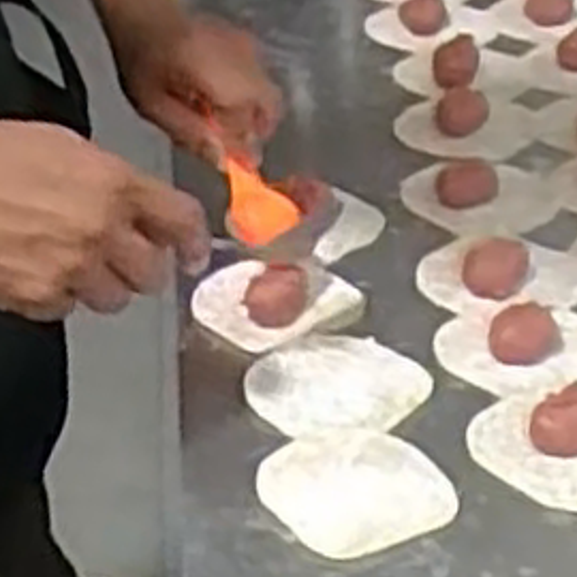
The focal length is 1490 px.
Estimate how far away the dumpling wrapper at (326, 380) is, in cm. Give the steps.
Endpoints: (242, 390), (432, 378)
Actual size ~ 9.4 cm
Size in pixels = sqrt((432 - 242)**2 + (390 - 378)**2) = 190 px
Depth = focal length * actual size / size in pixels = 1490 * 9.4 / 190 = 73.7 cm
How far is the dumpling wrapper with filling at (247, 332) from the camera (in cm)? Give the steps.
Endpoints: (201, 328), (346, 280)
Actual size ~ 8.0 cm
Size in pixels = sqrt((346 - 201)**2 + (328 - 280)**2) = 153 px
Depth = focal length * actual size / size in pixels = 1490 * 8.0 / 153 = 77.9 cm
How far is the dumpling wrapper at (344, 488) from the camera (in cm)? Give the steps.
Endpoints: (256, 494), (457, 494)
Actual size ~ 9.1 cm
Size in pixels = 457 - 256 = 201 px
Depth = focal length * actual size / size in pixels = 1490 * 9.1 / 201 = 67.5 cm
